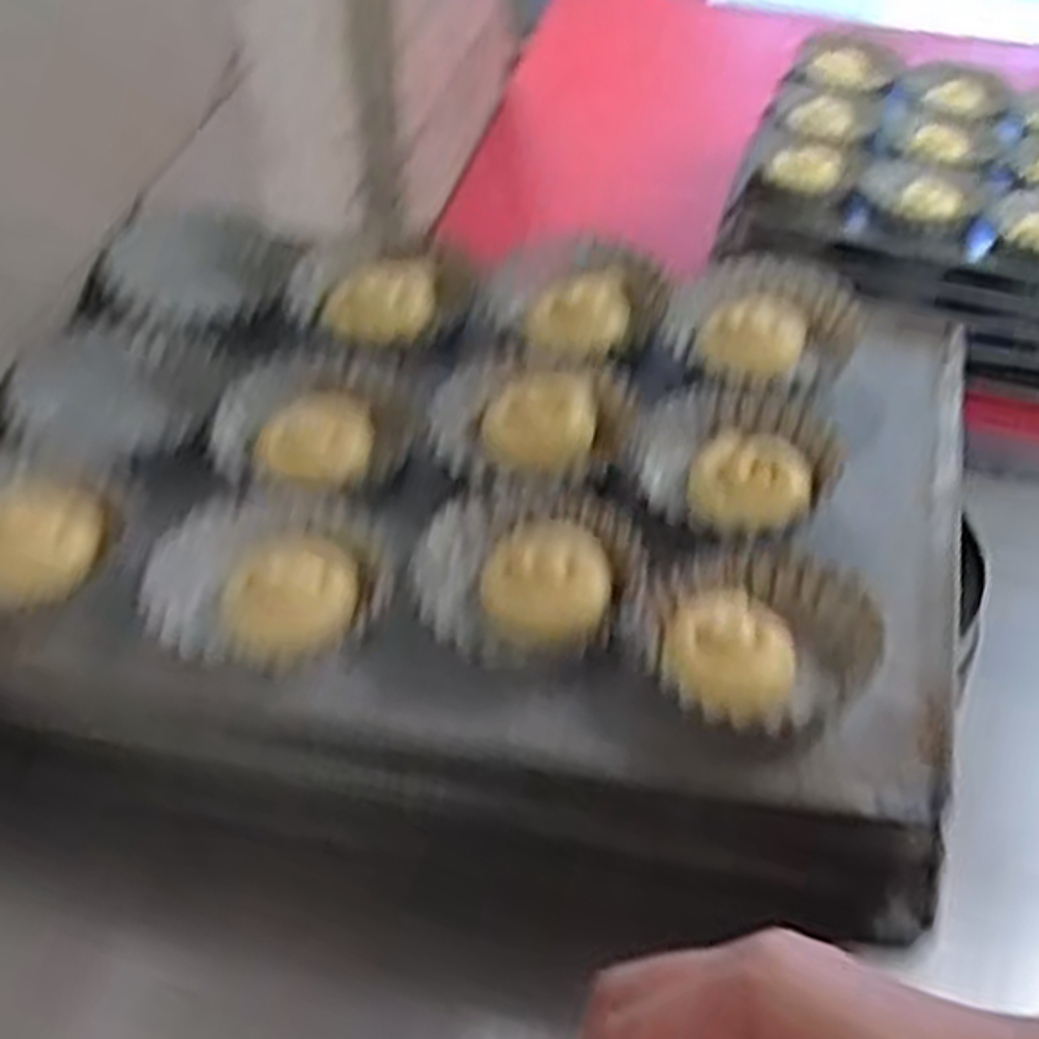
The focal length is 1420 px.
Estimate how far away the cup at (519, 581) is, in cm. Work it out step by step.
Edge pixels: (408, 569), (646, 569)
Physical span ≈ 10.3 cm
Span in the image = 646 − 408 = 238 px
Depth = focal length × physical span / span in the image = 1420 × 10.3 / 238 = 61.5 cm
